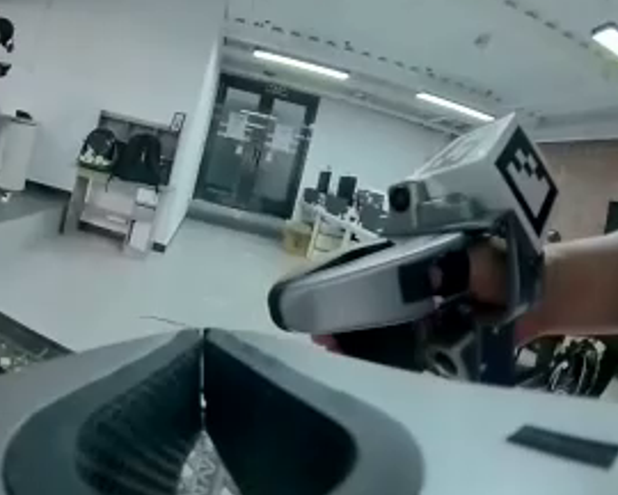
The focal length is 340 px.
the point at (493, 56) depth value:
3.5 m
front-most of the point at (520, 81), the point at (509, 30):
the point at (509, 30)
estimated depth of the point at (424, 24):
3.1 m
depth to the point at (131, 74):
2.8 m
measured distance the point at (493, 56) to the point at (5, 136):
5.2 m
